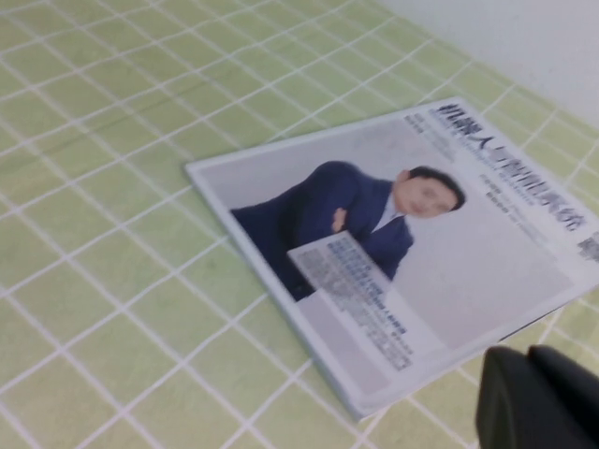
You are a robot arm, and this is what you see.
(1) Distance of point x=442, y=336 from the lens? Use centimetres. No need to be exact. Say it as you would aloud.
Solution: Thirty-six centimetres
(2) Find the distance between the book at x=393, y=242 and point x=155, y=396. Use centimetres. No need to be exact. Say it as you would aloud.
Solution: Nineteen centimetres
(3) depth from camera for point x=55, y=21
Use centimetres. No need to be exact. Say it as you would aloud.
Solution: Forty-eight centimetres
